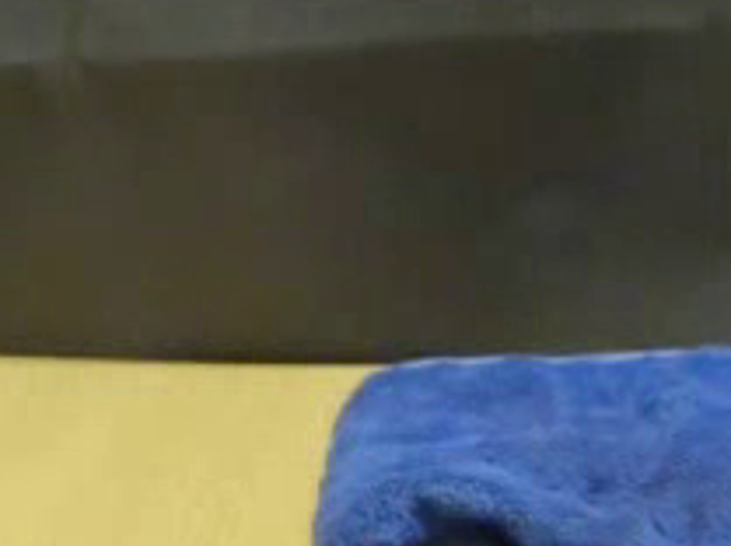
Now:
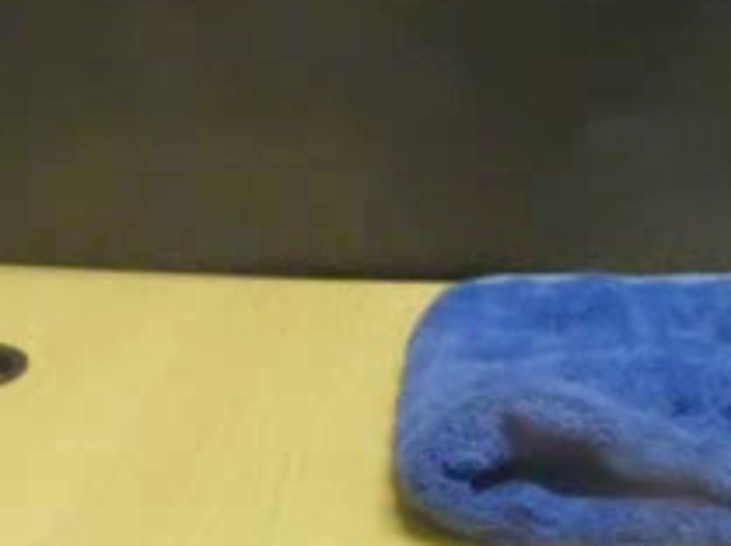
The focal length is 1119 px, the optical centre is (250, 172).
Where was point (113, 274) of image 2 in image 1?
[49, 362]
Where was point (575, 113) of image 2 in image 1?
[500, 193]
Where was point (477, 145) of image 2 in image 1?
[404, 226]
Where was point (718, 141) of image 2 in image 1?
[644, 216]
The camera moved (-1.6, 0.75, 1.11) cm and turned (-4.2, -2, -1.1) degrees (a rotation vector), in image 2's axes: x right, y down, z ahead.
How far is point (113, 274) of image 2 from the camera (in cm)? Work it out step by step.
Same point in image 1: (49, 362)
Lens distortion: too large to triangulate
Depth by eye ≈ 63.4 cm
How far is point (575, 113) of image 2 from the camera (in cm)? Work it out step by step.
Same point in image 1: (500, 193)
Lens distortion: too large to triangulate
Depth by eye ≈ 55.3 cm
